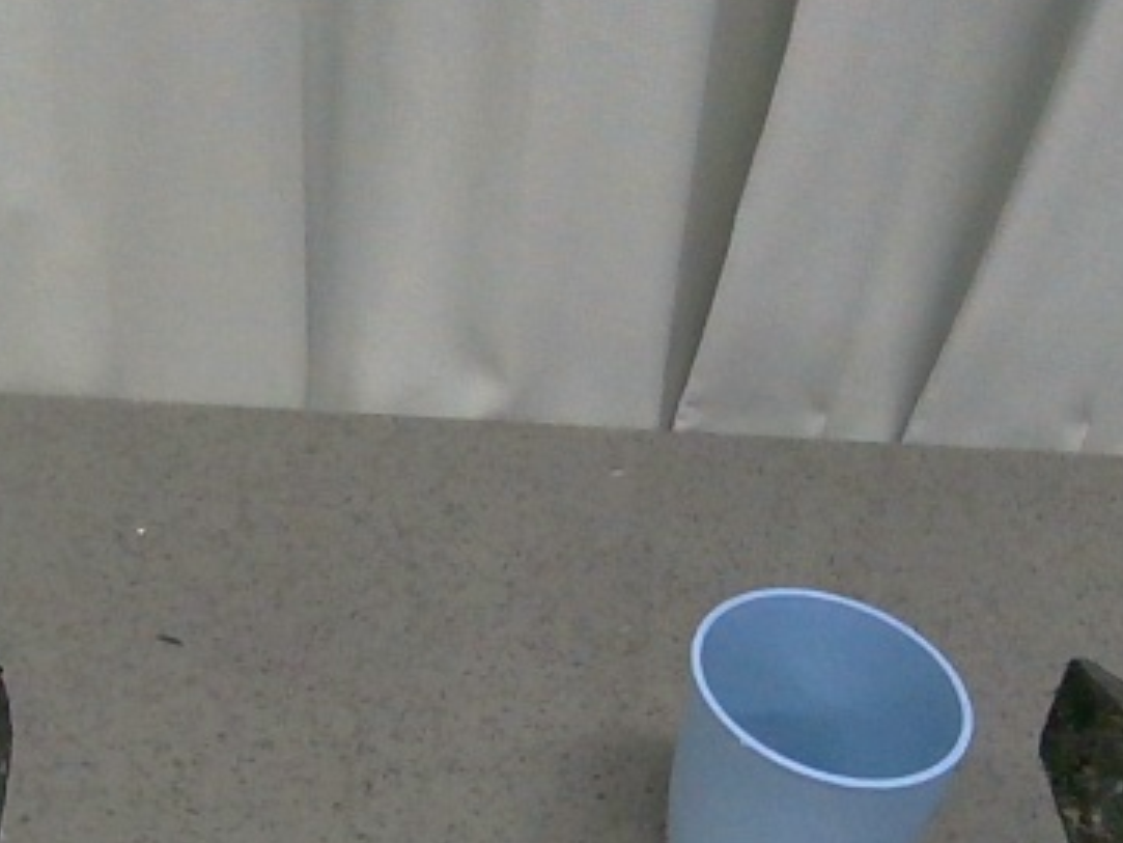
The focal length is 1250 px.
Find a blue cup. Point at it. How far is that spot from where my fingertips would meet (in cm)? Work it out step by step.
Where the fingertips would meet: at (528, 695), depth ≈ 10.2 cm
Blue cup: at (760, 760), depth ≈ 33.2 cm
Ahead = object depth - fingertip depth = 33.2 - 10.2 = 23.0 cm
Right of the fingertips ≈ 8.6 cm
Down from the fingertips ≈ 5.9 cm
Distance = sqrt(ahead^2 + right^2 + down^2) = sqrt(23.0^2 + 8.6^2 + 5.9^2) = 25.3 cm
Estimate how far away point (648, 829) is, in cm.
43.9
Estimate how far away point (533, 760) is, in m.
0.464
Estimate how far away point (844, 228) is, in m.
0.600
